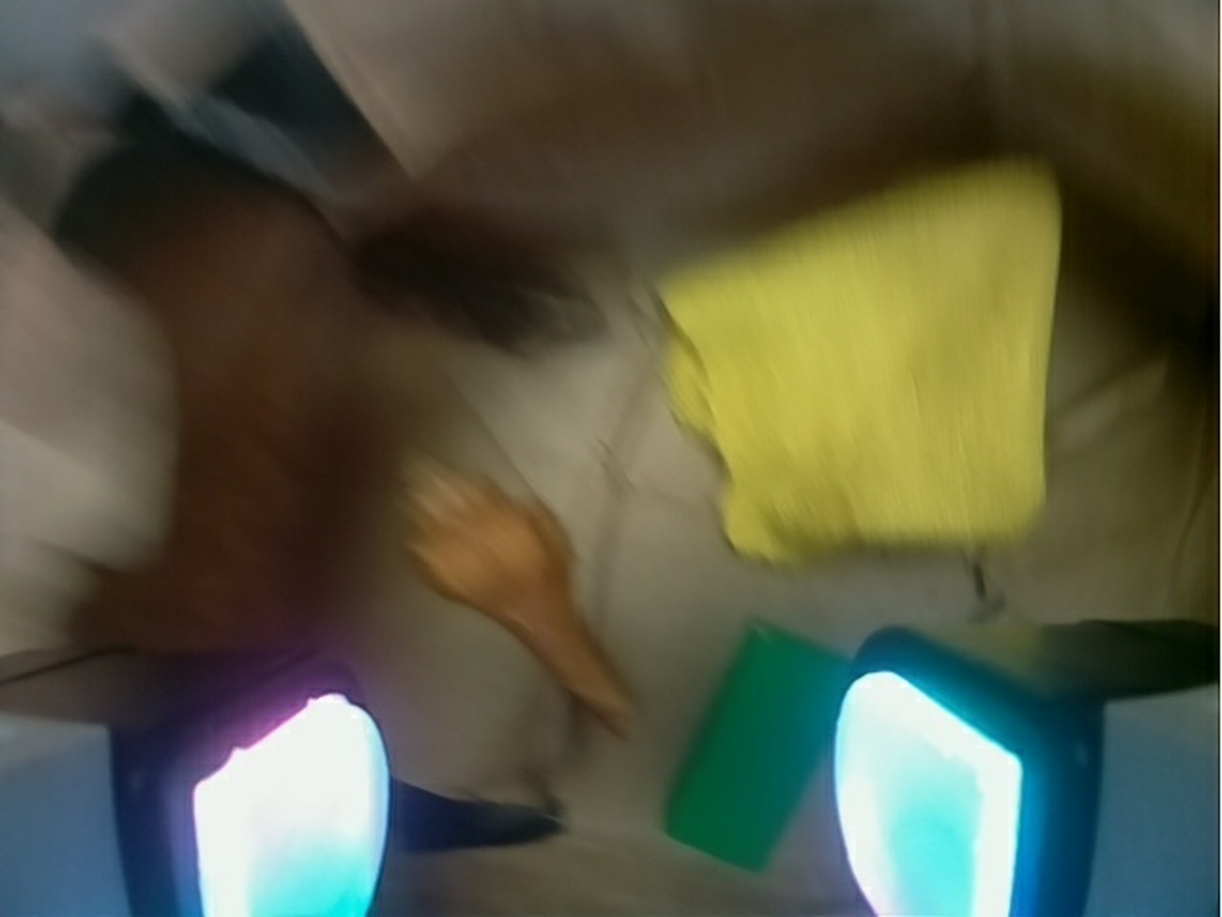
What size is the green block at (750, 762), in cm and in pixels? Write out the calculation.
True size: about 6.3 cm
Edges: (707, 854), (809, 639)
Size in pixels = sqrt((809 - 707)^2 + (854 - 639)^2) = 238 px
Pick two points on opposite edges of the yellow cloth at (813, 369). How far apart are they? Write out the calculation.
True size: about 7.7 cm
Edges: (668, 381), (1049, 350)
Size in pixels = sqrt((1049 - 668)^2 + (381 - 350)^2) = 382 px
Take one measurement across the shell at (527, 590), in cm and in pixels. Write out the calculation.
True size: about 2.8 cm
Edges: (500, 626), (568, 540)
Size in pixels = sqrt((568 - 500)^2 + (626 - 540)^2) = 110 px
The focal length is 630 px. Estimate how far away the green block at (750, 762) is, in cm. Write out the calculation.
Distance from the camera = focal length * true size / size in pixels = 630 * 6.3 / 238 = 16.7 cm
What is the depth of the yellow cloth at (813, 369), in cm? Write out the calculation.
Distance from the camera = focal length * true size / size in pixels = 630 * 7.7 / 382 = 12.7 cm
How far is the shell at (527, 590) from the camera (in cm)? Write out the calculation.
Distance from the camera = focal length * true size / size in pixels = 630 * 2.8 / 110 = 16.0 cm
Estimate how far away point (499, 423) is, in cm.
16.8
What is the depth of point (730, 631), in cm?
16.6
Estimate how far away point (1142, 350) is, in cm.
14.7
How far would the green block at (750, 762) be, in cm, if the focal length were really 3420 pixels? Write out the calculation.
Distance from the camera = focal length * true size / size in pixels = 3420 * 6.3 / 238 = 90.5 cm
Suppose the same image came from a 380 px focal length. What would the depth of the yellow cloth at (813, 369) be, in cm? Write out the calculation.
Distance from the camera = focal length * true size / size in pixels = 380 * 7.7 / 382 = 7.7 cm
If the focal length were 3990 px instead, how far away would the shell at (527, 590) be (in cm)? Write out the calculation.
Distance from the camera = focal length * true size / size in pixels = 3990 * 2.8 / 110 = 101.6 cm
